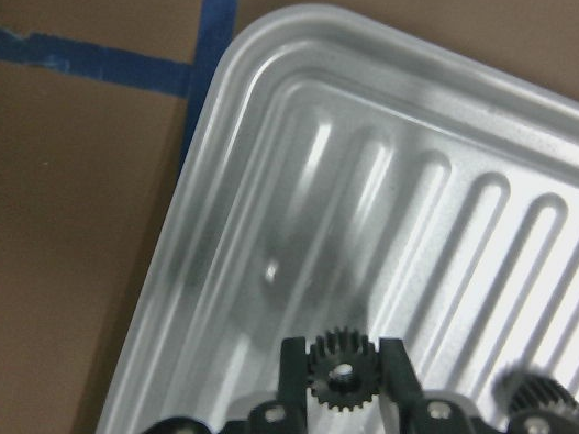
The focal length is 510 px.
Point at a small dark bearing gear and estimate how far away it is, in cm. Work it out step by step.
Location: (342, 358)
Endpoints: (341, 329), (346, 406)
Span in the image = sqrt((346 - 341)**2 + (406 - 329)**2) = 77 px
Real span ~ 2.1 cm
Depth = focal length * real span / span in the image = 510 * 2.1 / 77 = 13.9 cm
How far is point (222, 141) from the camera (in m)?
0.148
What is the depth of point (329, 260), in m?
0.162
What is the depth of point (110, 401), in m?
0.163
